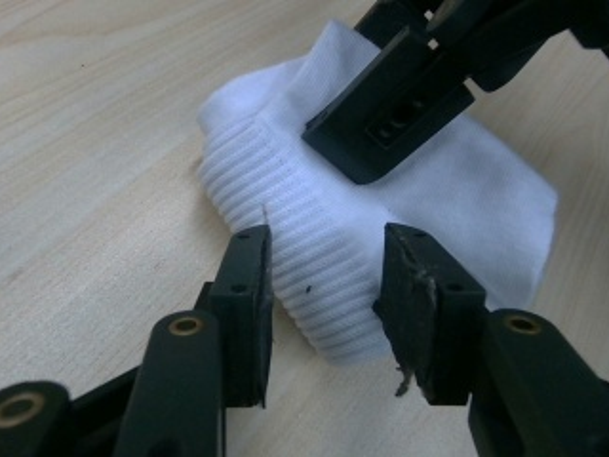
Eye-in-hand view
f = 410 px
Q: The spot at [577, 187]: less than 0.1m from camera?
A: Nope
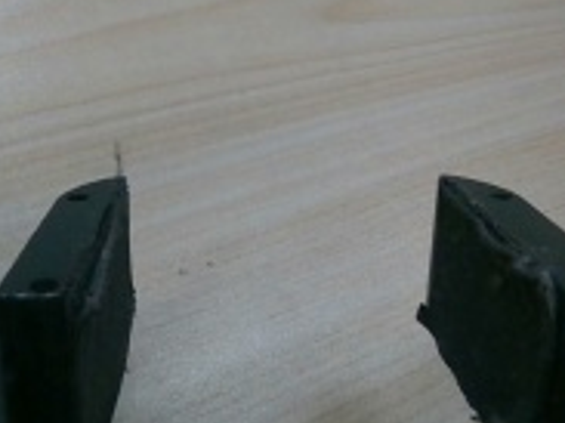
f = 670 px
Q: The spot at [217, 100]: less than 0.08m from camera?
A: Nope
